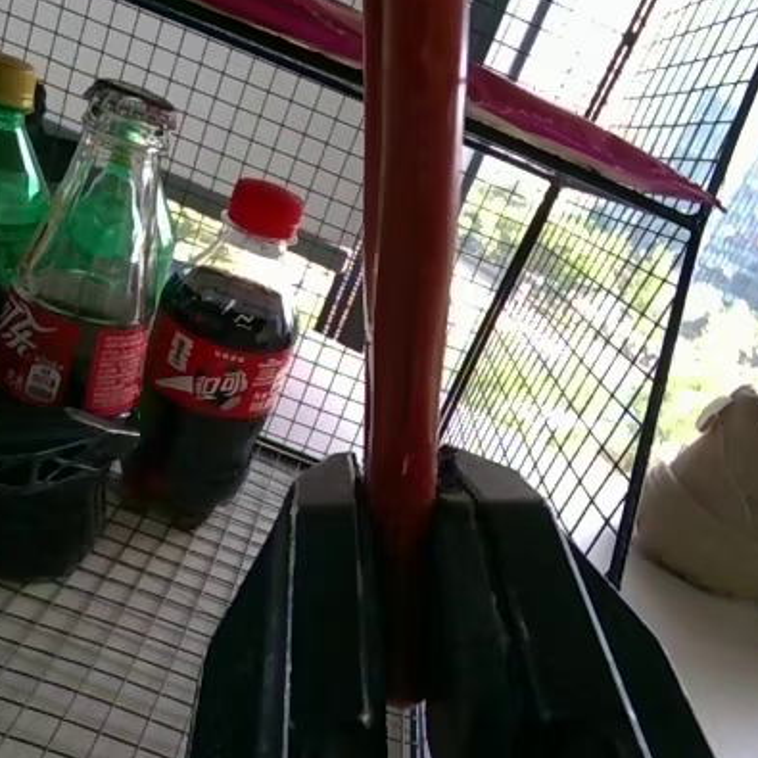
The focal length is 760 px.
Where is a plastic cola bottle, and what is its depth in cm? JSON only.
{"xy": [213, 359], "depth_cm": 29.9}
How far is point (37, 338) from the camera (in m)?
0.25
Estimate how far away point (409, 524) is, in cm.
7.6
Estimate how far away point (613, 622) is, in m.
0.06
